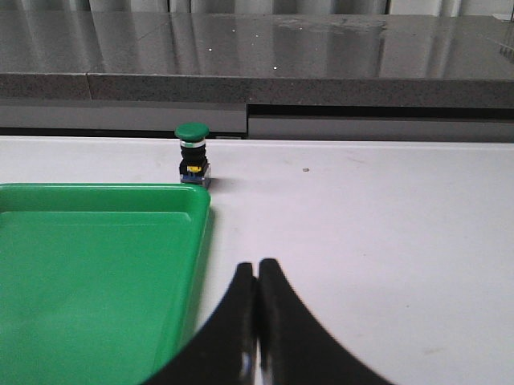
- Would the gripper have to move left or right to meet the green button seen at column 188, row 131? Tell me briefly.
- Looks like left.
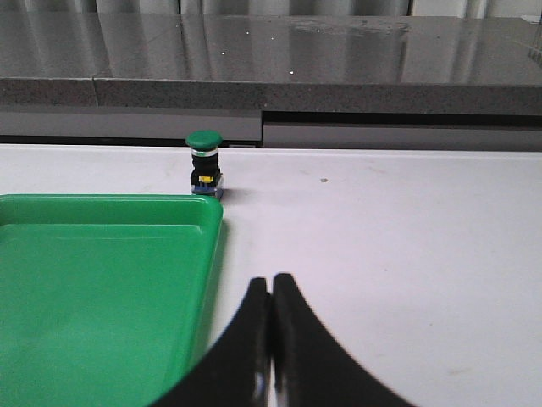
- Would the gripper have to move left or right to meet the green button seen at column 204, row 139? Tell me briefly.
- Looks like left.
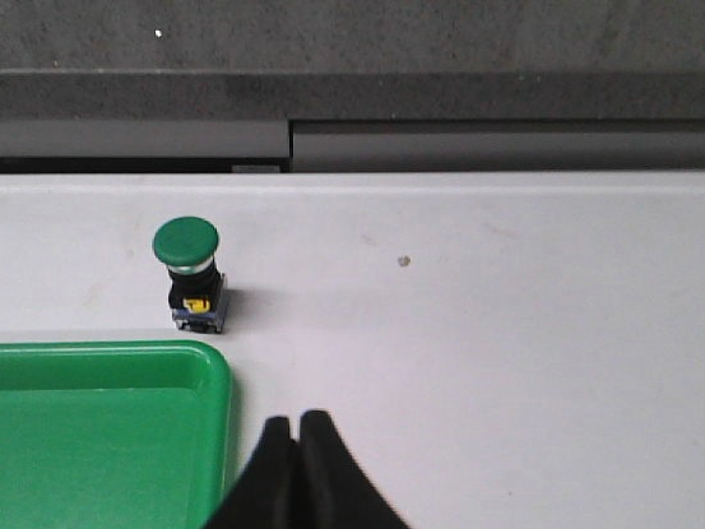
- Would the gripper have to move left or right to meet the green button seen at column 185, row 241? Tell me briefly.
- Looks like left.
